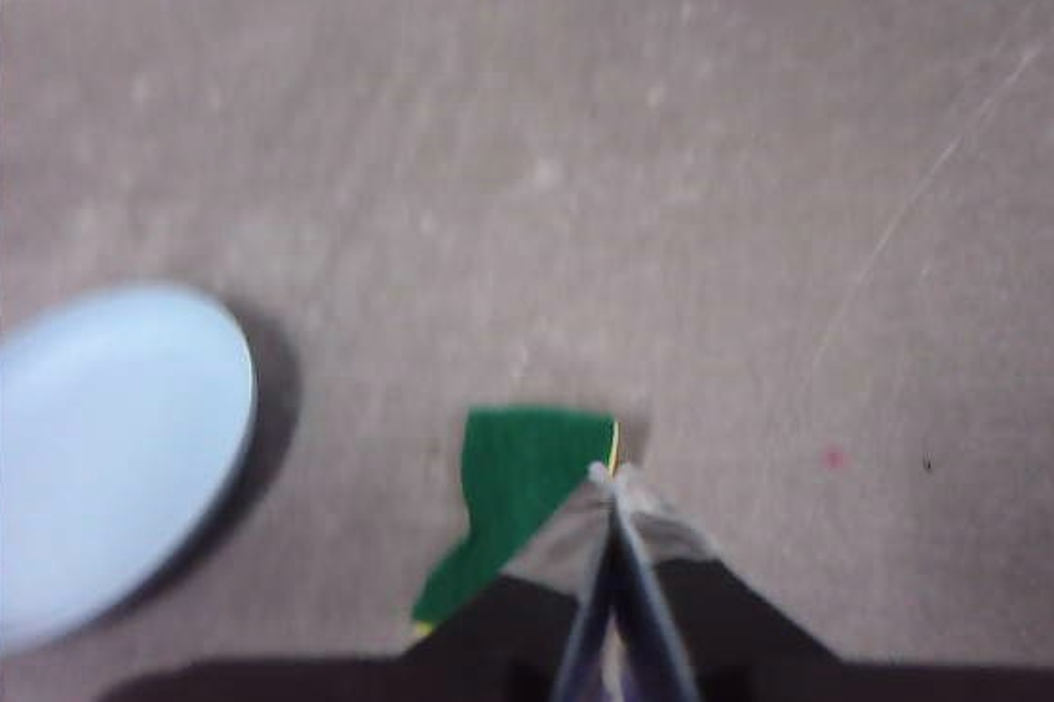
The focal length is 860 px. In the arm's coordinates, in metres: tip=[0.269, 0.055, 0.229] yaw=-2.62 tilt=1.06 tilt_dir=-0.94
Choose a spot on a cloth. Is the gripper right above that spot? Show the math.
Cloth: pixel (508, 512)
Where the gripper would land: below the picture
Gap right in the picture ~ -0.075 m
Gap up in the picture ~ 0.096 m
Picture right, in the arm's axes = (cos(yaw), sin(yaw)) = (cos(-2.62), sin(-2.62)) = (-0.867, -0.498)
Picture up, in the arm's axes = (-sin(yaw), cos(yaw)) = (0.498, -0.867)
Move = gap right * picture right + gap up * picture up = -0.075 * (-0.867, -0.498) + 0.096 * (0.498, -0.867) = (0.113, -0.046) m
Target = tip + move = (0.269, 0.055) + (0.113, -0.046) = (0.382, 0.009) m
Distance to move = sqrt(0.113**2 + (-0.046)**2) = 0.122 m
Lined up (within 0.02 m)? 0.122 >= 0.02, so no
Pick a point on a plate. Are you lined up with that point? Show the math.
Plate: pixel (105, 448)
Where the gripper would land: below the picture
Gap right in the picture ~ -0.305 m
Gap up in the picture ~ 0.166 m
Picture right, in the arm's axes = (cos(yaw), sin(yaw)) = (cos(-2.62), sin(-2.62)) = (-0.867, -0.498)
Picture up, in the arm's axes = (-sin(yaw), cos(yaw)) = (0.498, -0.867)
Move = gap right * picture right + gap up * picture up = -0.305 * (-0.867, -0.498) + 0.166 * (0.498, -0.867) = (0.347, 0.008) m
Target = tip + move = (0.269, 0.055) + (0.347, 0.008) = (0.616, 0.063) m
Distance to move = sqrt(0.347**2 + 0.008**2) = 0.347 m
Lined up (within 0.02 m)? 0.347 >= 0.02, so no
